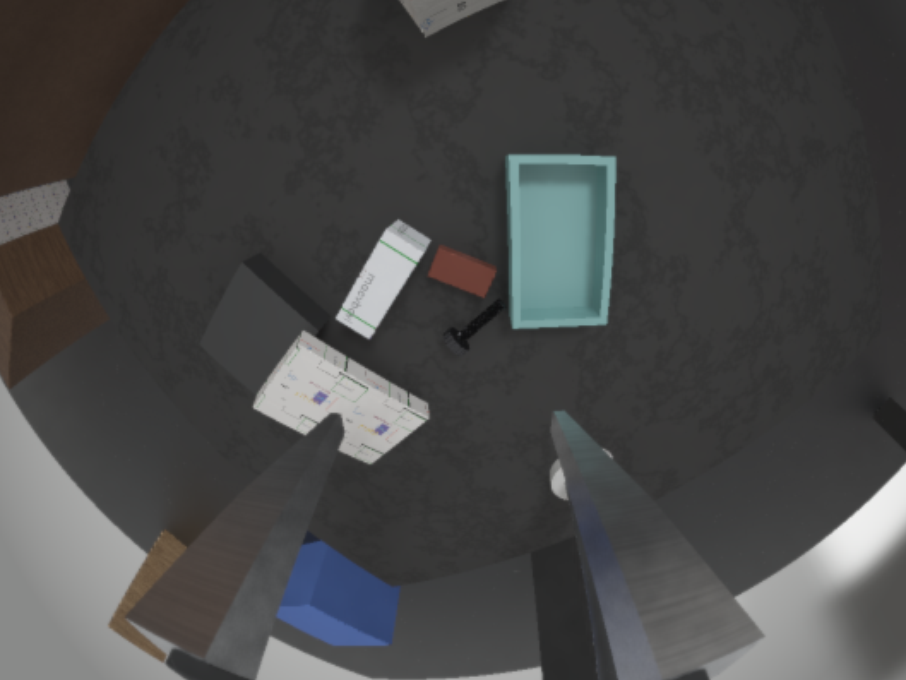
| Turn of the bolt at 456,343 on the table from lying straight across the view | 44 deg |
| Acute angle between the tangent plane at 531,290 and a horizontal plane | 0 deg |
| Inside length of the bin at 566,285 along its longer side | 136 mm |
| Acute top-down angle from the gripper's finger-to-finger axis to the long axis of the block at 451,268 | 23 deg |
